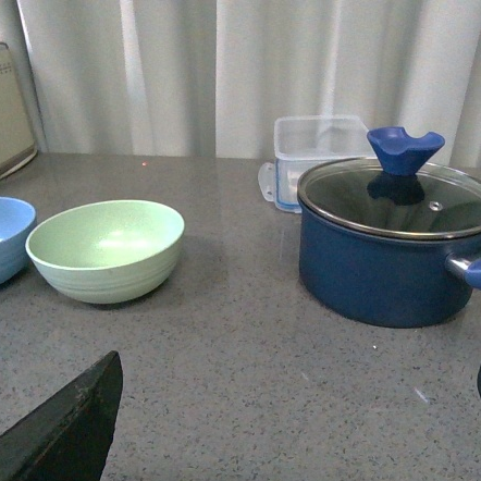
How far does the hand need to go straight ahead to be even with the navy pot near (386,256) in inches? around 8 inches
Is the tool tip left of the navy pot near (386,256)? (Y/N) Y
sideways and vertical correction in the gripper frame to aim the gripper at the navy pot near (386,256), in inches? right 3 inches and down 3 inches
